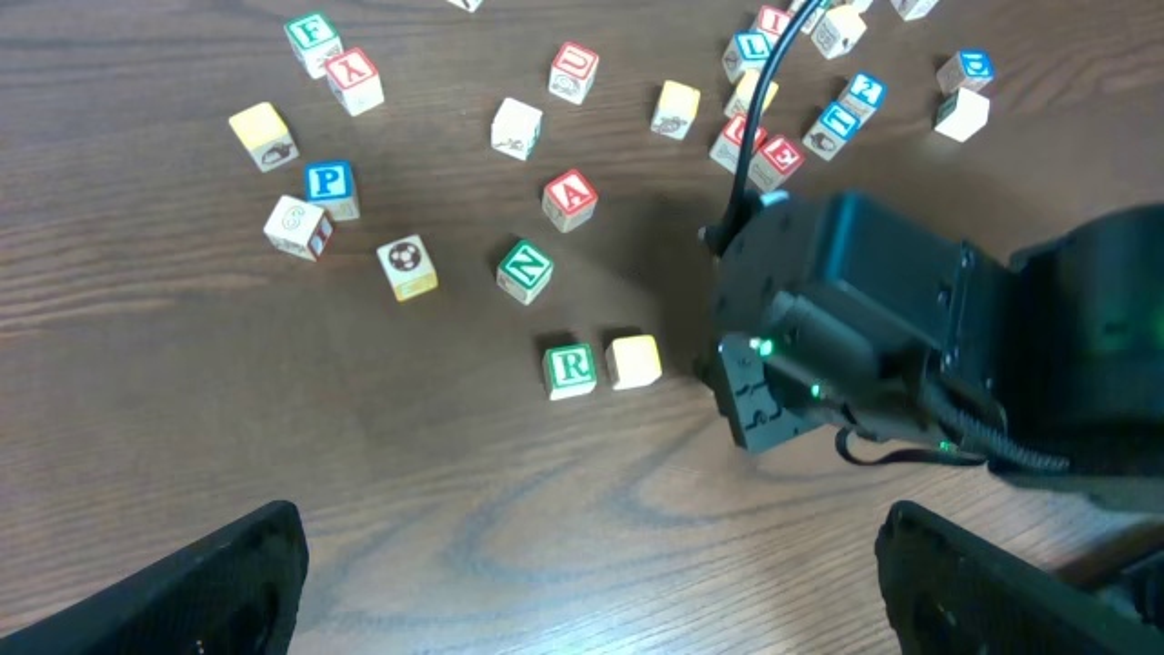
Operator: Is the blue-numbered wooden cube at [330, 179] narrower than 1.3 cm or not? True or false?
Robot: false
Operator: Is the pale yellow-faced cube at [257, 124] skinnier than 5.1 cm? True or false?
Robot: true
